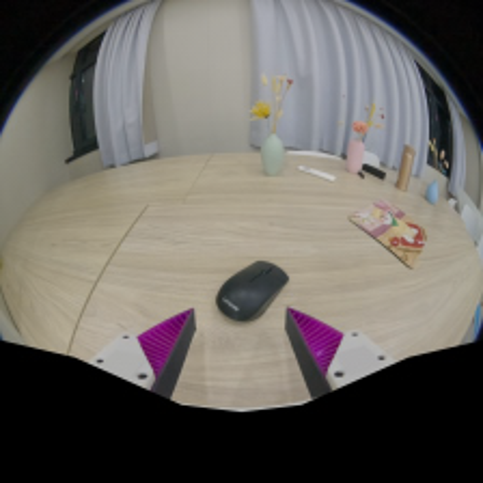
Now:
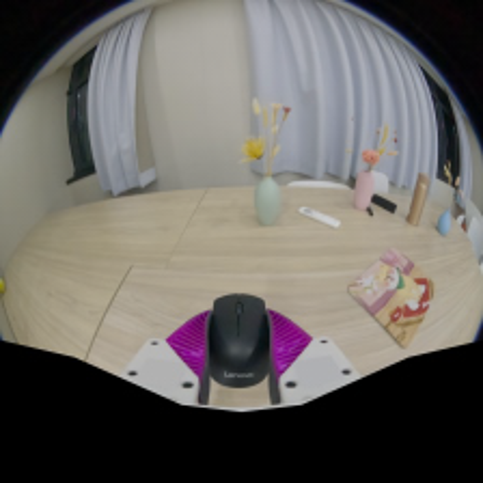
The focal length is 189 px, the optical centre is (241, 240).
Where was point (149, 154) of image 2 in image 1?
[153, 128]
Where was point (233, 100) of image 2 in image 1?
[236, 81]
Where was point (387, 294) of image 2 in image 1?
[383, 226]
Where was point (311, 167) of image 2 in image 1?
[306, 142]
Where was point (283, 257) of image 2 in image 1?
[289, 195]
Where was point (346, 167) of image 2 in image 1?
[338, 142]
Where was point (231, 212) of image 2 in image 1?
[238, 167]
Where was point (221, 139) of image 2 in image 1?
[222, 115]
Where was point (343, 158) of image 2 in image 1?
[336, 136]
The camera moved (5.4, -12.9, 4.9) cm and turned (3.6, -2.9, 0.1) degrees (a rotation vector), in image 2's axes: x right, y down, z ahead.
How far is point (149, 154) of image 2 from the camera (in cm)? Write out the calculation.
Match in image 1: (153, 128)
Lens distortion: too large to triangulate
Estimated depth ≈ 102.8 cm
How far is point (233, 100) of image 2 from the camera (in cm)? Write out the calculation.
Match in image 1: (236, 81)
Lens distortion: too large to triangulate
Estimated depth ≈ 87.9 cm
